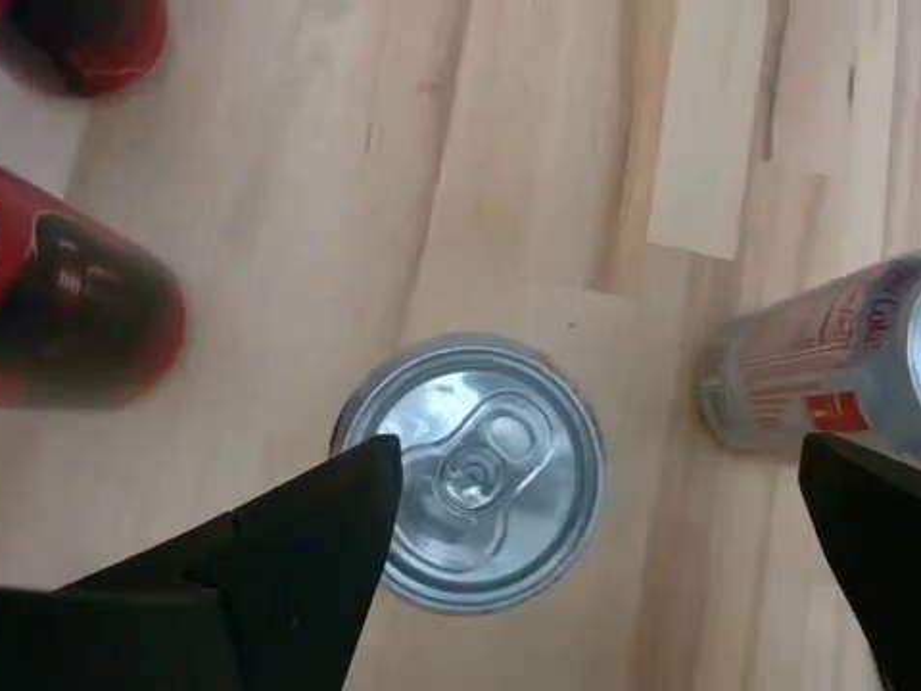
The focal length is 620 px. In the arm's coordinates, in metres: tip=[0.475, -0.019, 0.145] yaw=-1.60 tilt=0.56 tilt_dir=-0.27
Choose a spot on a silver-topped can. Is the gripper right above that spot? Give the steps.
Silver-topped can: at (467, 476)
Spot straight below the gripper: (582, 457)
Error right in the picture ≈ -0.024 m
Error up in the picture ≈ -0.005 m
Picture right, in the arm's axes = (cos(yaw), sin(yaw)) = (cos(-1.60), sin(-1.60)) = (-0.029, -1.000)
Picture up, in the arm's axes = (-sin(yaw), cos(yaw)) = (1.000, -0.029)
Move = error right × picture right + error up × picture up = -0.024 × (-0.029, -1.000) + (-0.005) × (1.000, -0.029) = (-0.004, 0.024) m
Target = tip + move = (0.475, -0.019) + (-0.004, 0.024) = (0.471, 0.005) m
Distance to move = √((-0.004)² + 0.024²) = 0.024 m
Lined up (within 0.02 m)? 0.024 ≥ 0.02, so no
